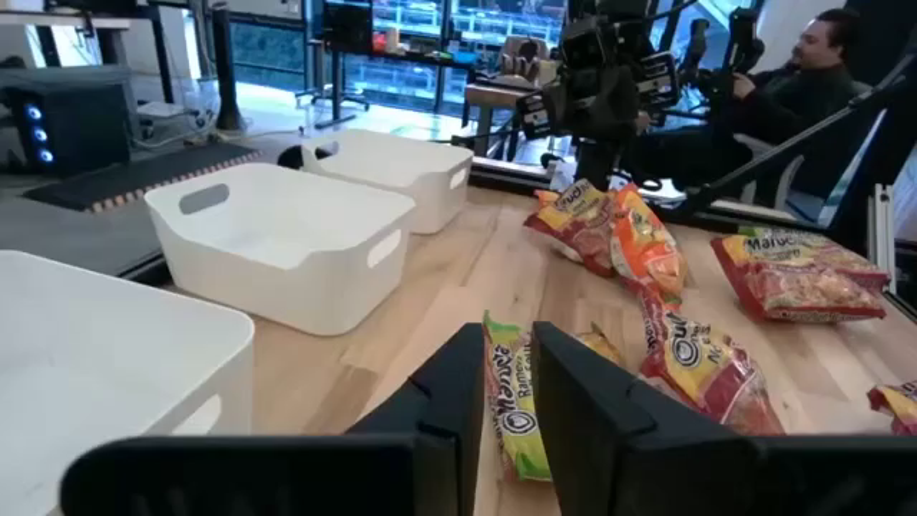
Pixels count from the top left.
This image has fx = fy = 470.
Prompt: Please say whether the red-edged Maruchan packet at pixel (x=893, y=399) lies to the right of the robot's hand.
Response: yes

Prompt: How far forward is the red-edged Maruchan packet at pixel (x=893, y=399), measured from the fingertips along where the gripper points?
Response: 16.6 cm along the approach axis.

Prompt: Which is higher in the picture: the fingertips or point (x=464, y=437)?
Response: The fingertips are higher in the picture.

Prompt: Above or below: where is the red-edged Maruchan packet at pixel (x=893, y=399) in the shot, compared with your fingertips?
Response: The red-edged Maruchan packet at pixel (x=893, y=399) appears below the fingertips in the shot.

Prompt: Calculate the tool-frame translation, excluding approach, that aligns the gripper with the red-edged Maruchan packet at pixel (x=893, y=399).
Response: It's 28.2 cm right and 13.8 cm down.

